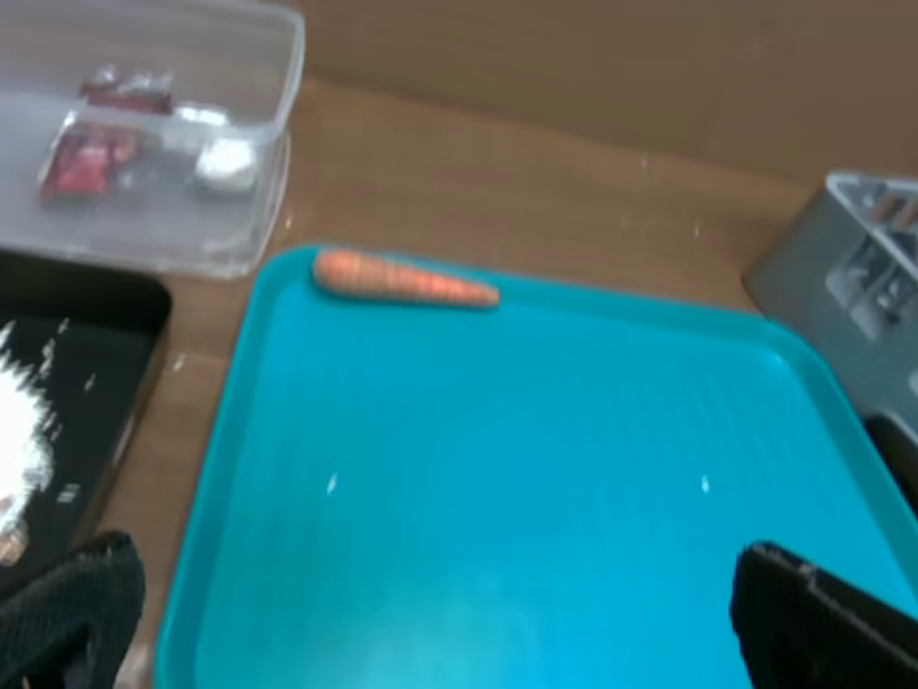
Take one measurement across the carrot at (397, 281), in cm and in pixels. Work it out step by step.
Physical span ≈ 12.5 cm
Opposite edges: (315, 268), (498, 298)
Span in pixels = √((498 − 315)² + (298 − 268)²) = 185 px
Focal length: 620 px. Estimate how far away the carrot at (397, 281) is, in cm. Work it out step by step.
Distance from the camera = focal length × physical span / span in pixels = 620 × 12.5 / 185 = 41.9 cm
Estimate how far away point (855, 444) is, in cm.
41.5
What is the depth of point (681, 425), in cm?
40.3
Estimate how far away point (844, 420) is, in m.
0.43
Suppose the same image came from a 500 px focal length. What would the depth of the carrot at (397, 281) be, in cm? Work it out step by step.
Distance from the camera = focal length × physical span / span in pixels = 500 × 12.5 / 185 = 33.8 cm
